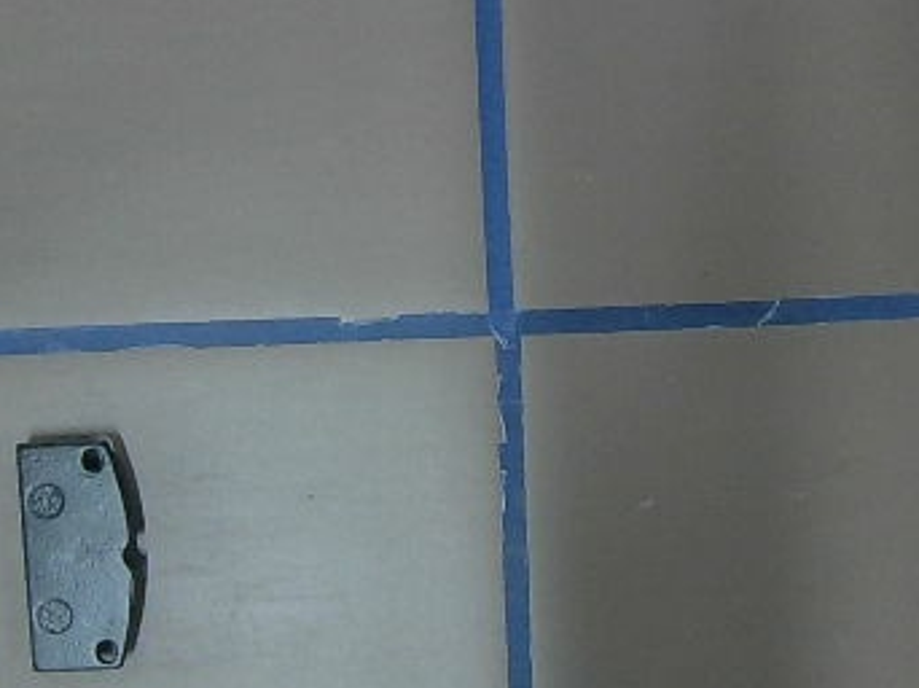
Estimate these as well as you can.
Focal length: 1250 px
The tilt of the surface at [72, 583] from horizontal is 1 deg.
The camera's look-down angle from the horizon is 85 deg.
